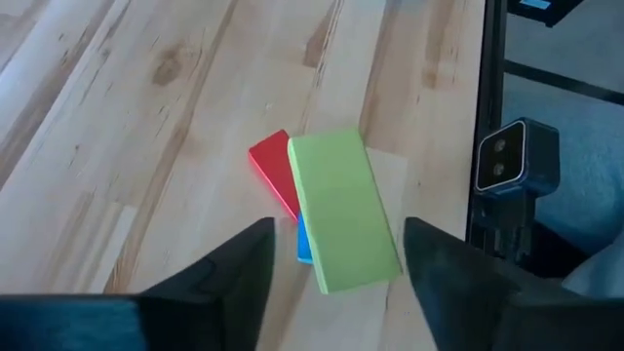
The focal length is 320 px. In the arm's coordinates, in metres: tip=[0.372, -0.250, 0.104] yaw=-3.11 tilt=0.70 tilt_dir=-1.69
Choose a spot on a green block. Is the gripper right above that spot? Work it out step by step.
Green block: pixel (340, 211)
Going straight down, the gripper lands at: (340, 235)
Offset right in the image ≈ 0.000 m
Offset up in the image ≈ 0.009 m
Image right, in the arm's axes = (cos(yaw), sin(yaw)) = (cos(-3.11), sin(-3.11)) = (-1.000, -0.032)
Image up, in the arm's axes = (-sin(yaw), cos(yaw)) = (0.032, -1.000)
Move = offset right × image right + offset up × image up = 0.000 × (-1.000, -0.032) + 0.009 × (0.032, -1.000) = (0.000, -0.009) m
Goal = tip + move = (0.372, -0.250) + (0.000, -0.009) = (0.372, -0.259) m
Length of the move = √(0.000² + (-0.009)²) = 0.009 m
Lined up (within 0.02 m)? 0.009 < 0.02, so yes
